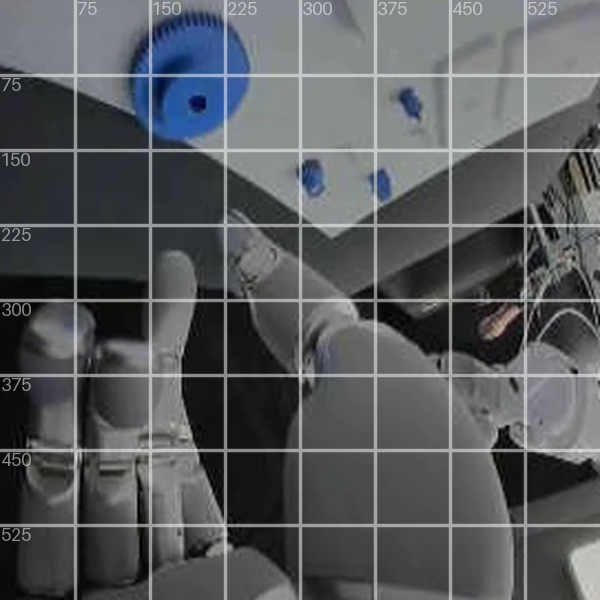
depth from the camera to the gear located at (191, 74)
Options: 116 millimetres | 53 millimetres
116 millimetres
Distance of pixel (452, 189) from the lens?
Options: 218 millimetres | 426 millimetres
426 millimetres
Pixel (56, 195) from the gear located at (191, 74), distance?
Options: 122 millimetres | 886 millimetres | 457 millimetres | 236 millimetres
122 millimetres
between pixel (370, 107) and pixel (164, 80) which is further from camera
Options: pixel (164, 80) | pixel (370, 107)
pixel (370, 107)
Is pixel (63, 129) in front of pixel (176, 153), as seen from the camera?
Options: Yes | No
Yes
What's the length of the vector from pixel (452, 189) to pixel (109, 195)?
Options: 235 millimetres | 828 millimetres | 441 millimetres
441 millimetres
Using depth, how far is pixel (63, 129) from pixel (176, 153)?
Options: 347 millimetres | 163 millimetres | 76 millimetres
76 millimetres
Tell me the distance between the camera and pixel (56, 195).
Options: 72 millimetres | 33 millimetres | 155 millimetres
155 millimetres
